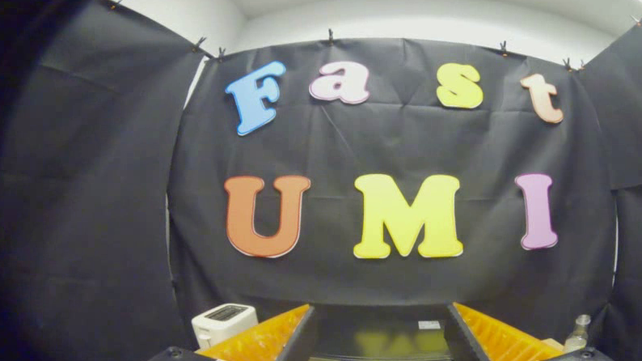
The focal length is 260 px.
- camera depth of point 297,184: 87.4 centimeters.
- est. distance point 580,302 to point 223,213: 141.9 centimeters.
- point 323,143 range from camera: 90.5 centimeters.
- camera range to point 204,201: 92.4 centimeters.
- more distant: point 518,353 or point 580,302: Point 580,302.
